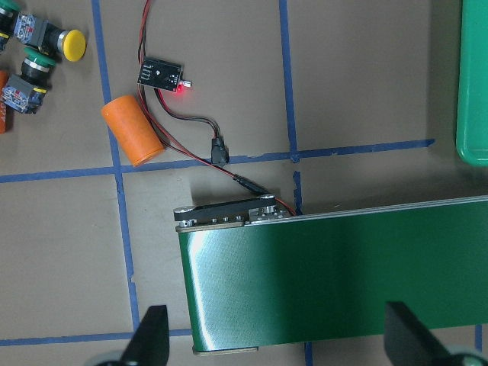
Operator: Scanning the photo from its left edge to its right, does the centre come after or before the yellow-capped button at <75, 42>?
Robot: after
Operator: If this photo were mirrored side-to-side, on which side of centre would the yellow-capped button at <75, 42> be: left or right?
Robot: right
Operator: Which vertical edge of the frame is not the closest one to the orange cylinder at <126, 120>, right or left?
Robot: right
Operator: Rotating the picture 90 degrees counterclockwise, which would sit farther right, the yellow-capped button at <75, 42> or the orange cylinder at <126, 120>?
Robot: the orange cylinder
